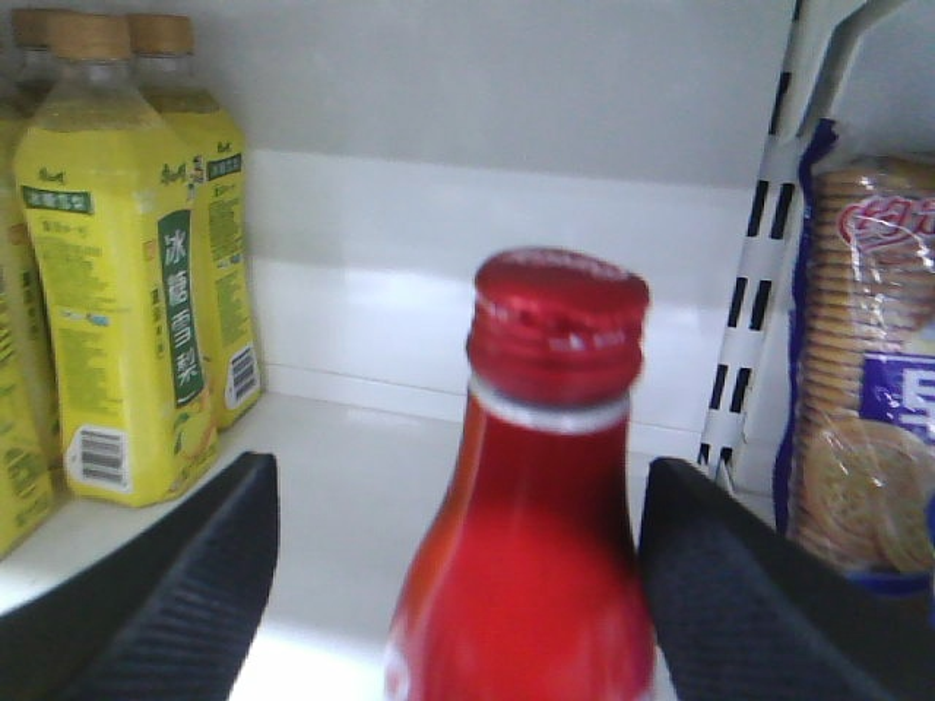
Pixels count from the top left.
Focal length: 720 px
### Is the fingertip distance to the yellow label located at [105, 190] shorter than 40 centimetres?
yes

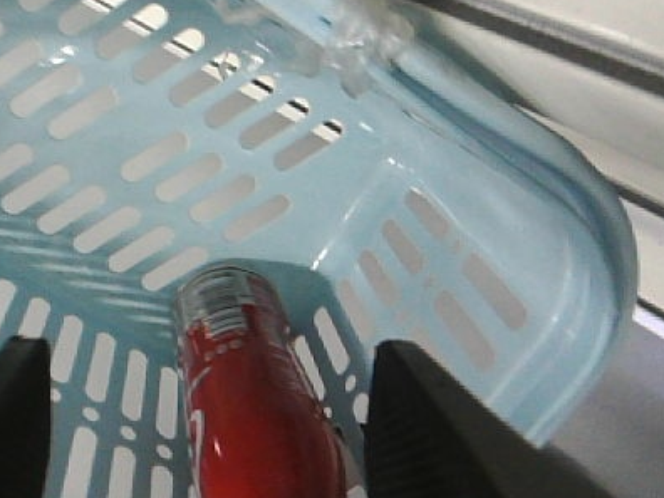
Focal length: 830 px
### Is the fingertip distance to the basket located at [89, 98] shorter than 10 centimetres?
no

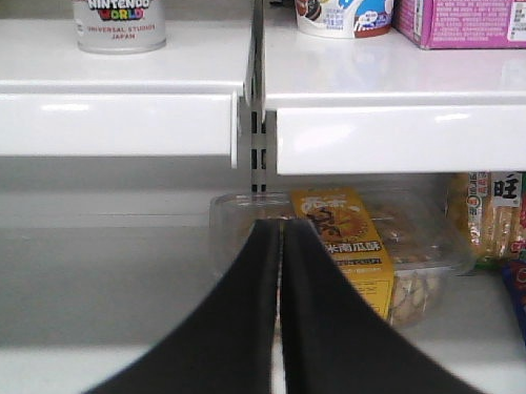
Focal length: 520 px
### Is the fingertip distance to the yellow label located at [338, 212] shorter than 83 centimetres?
yes

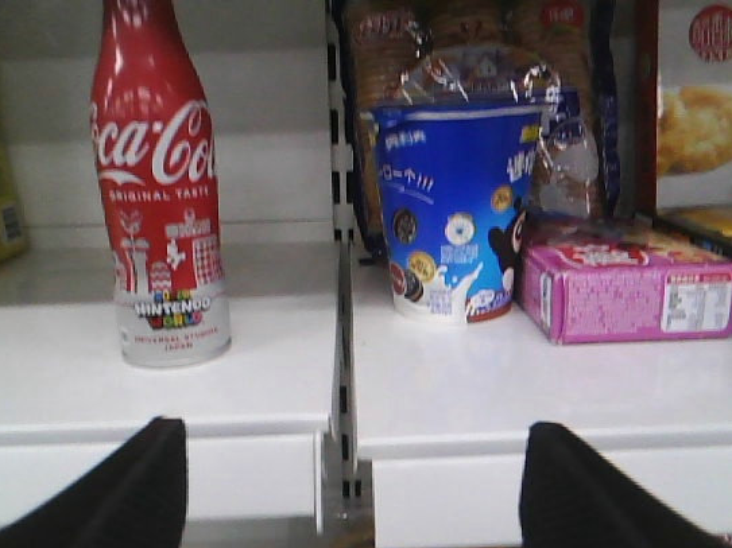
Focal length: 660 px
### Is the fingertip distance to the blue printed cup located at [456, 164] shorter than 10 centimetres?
no

